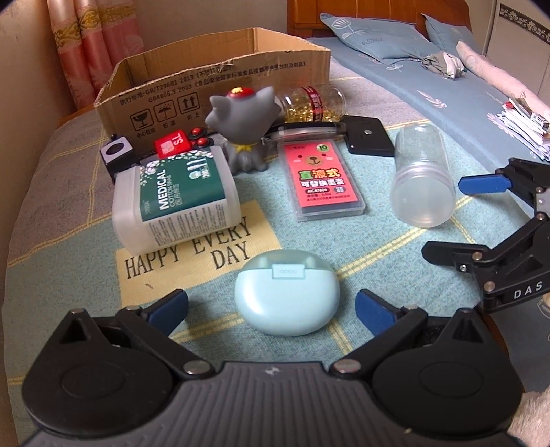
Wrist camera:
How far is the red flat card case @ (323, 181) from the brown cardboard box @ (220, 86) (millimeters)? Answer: I get 138 mm.
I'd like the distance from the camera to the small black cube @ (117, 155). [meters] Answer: The depth is 0.171 m.
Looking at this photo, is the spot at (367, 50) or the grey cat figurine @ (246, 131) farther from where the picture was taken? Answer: Probably the spot at (367, 50).
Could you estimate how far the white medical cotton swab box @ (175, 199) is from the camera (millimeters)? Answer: Its depth is about 149 mm.
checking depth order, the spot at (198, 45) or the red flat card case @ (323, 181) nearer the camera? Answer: Looks like the red flat card case @ (323, 181).
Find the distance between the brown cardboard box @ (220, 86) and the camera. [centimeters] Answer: That's 21.8 cm.
